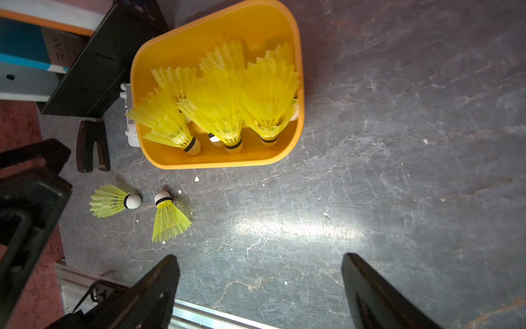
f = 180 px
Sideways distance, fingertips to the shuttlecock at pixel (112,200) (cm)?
About 29.3 centimeters left.
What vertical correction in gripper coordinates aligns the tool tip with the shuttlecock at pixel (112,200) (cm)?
The gripper should go 13.9 centimeters down.
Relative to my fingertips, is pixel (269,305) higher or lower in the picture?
In the picture, pixel (269,305) appears lower than the fingertips.
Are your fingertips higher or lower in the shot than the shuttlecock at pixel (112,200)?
The fingertips are lower in the shot.
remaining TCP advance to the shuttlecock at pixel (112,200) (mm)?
Something like 228 millimeters.
